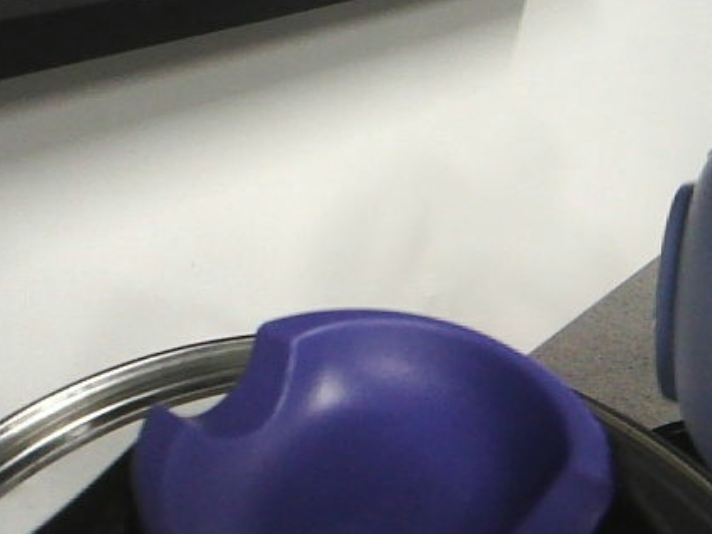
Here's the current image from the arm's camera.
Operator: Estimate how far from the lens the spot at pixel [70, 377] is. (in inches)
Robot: Looks like 13.8 in.
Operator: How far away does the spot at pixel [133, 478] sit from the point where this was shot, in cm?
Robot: Close to 10.0 cm.
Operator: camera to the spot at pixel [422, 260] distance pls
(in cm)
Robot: About 49.8 cm.
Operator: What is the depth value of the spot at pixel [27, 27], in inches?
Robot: The camera is 9.0 in from the spot at pixel [27, 27].
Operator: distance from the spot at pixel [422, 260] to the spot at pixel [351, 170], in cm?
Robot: Roughly 9.1 cm in a straight line.
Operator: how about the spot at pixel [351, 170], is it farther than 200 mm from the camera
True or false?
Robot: True.
